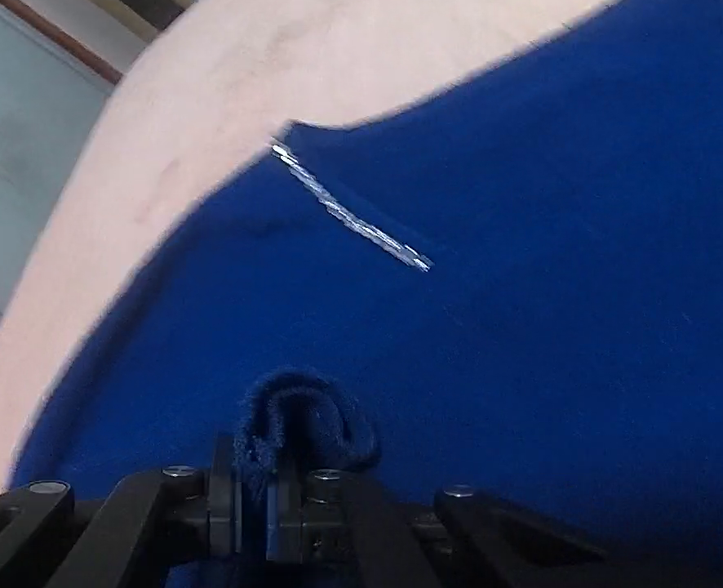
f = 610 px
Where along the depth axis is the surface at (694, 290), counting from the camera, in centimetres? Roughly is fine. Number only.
14

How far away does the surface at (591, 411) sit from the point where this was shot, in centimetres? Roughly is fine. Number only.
14

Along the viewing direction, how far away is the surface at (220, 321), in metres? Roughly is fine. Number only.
0.25

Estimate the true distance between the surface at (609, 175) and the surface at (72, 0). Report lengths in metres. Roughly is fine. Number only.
1.45

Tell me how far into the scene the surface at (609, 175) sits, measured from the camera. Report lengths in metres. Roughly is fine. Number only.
0.17

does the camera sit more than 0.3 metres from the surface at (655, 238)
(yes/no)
No.

